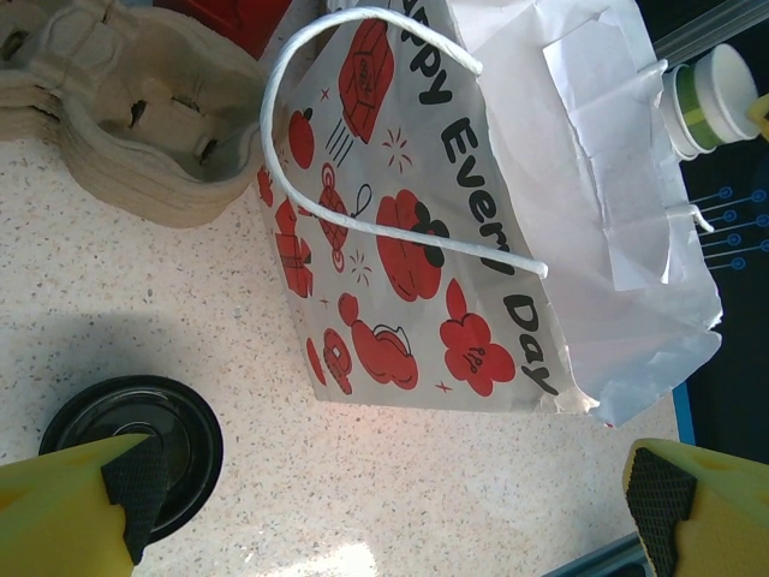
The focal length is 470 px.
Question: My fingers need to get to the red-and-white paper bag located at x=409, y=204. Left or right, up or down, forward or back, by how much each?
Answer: Right 8 millimeters, up 7 millimeters, forward 148 millimeters.

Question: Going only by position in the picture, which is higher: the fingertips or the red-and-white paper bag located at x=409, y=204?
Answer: The red-and-white paper bag located at x=409, y=204.

